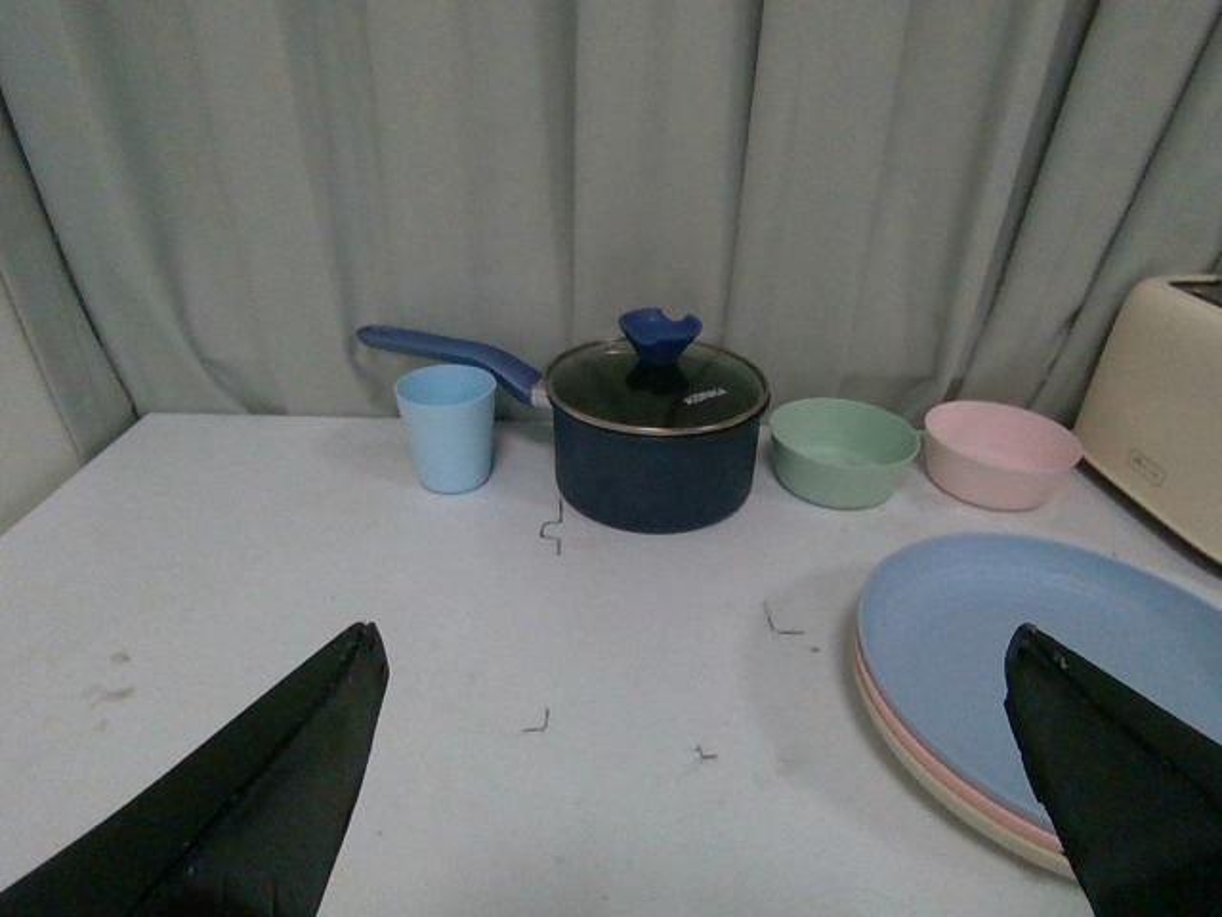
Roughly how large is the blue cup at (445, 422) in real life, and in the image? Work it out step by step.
Real size ≈ 10.1 cm
Opposite edges: (445, 365), (445, 493)
Apparent size = 493 - 365 = 128 px
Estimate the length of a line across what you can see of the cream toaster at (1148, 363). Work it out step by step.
Real size ≈ 18.1 cm
Opposite edges: (1148, 279), (1148, 511)
Apparent size = 511 - 279 = 232 px
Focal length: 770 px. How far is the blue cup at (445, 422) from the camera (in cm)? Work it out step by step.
Distance from the camera = focal length · real size / apparent size = 770 · 10.1 / 128 = 60.8 cm
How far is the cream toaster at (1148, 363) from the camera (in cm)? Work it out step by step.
Distance from the camera = focal length · real size / apparent size = 770 · 18.1 / 232 = 60.1 cm
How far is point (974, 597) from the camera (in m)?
0.48
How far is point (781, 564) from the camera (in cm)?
53.6
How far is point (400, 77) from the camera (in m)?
0.52
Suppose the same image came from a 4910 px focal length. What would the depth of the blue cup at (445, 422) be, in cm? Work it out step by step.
Distance from the camera = focal length · real size / apparent size = 4910 · 10.1 / 128 = 387.4 cm
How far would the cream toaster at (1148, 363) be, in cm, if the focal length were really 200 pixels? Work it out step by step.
Distance from the camera = focal length · real size / apparent size = 200 · 18.1 / 232 = 15.6 cm
